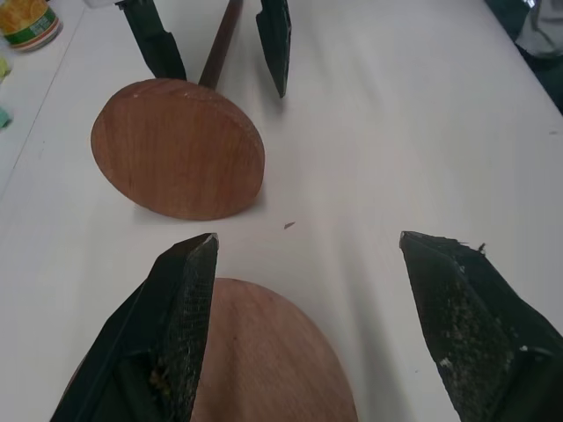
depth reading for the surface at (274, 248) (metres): 0.192
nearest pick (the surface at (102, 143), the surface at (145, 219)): surface at (102, 143)
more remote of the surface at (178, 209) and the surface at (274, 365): surface at (178, 209)
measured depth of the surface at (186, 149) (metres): 0.169
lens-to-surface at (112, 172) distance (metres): 0.182
